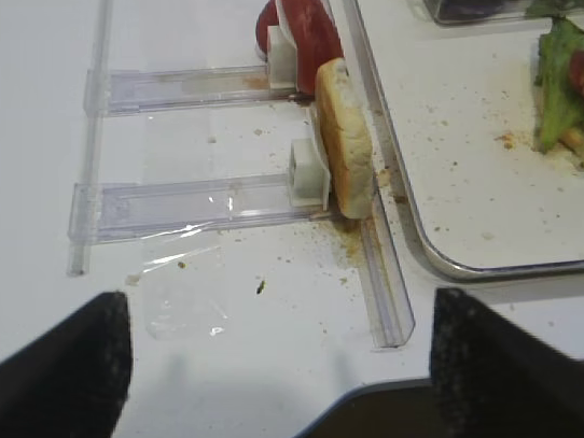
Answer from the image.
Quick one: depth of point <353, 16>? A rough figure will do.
41 cm.
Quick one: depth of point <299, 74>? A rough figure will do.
35 cm.
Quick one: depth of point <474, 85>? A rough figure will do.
38 cm.
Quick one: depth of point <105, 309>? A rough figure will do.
10 cm.
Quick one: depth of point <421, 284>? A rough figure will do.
30 cm.
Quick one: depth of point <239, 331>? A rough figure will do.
28 cm.
